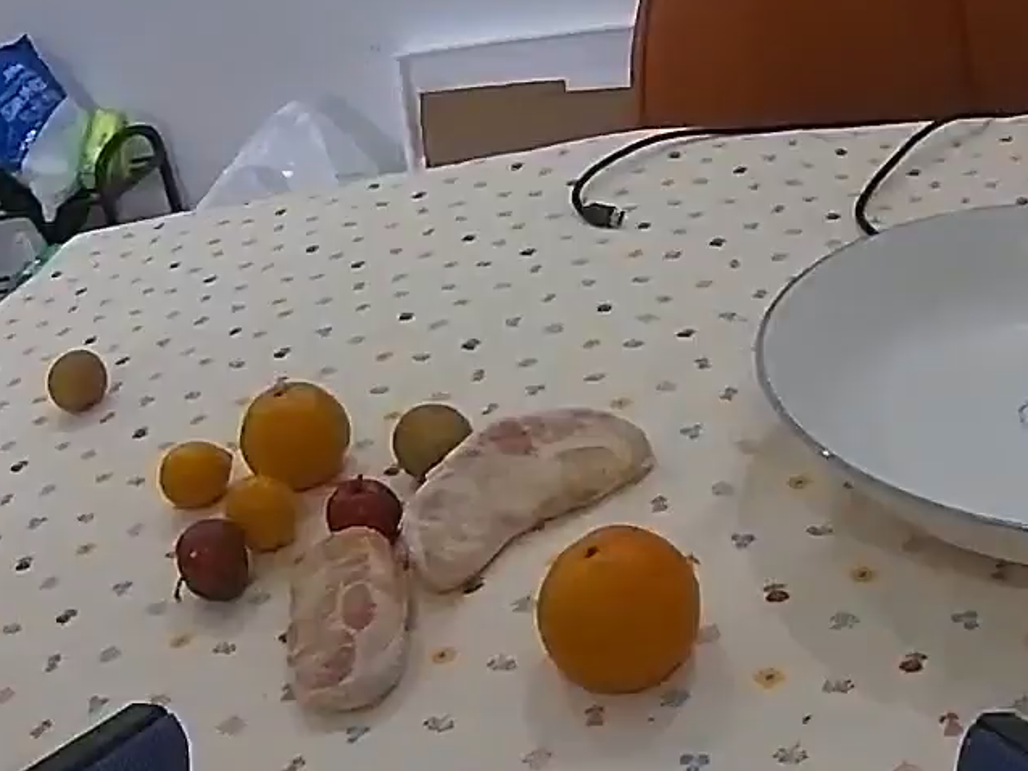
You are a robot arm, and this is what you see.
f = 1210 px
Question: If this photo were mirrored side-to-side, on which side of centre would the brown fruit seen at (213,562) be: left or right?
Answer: right

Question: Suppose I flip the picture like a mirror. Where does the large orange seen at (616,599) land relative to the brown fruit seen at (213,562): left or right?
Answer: left

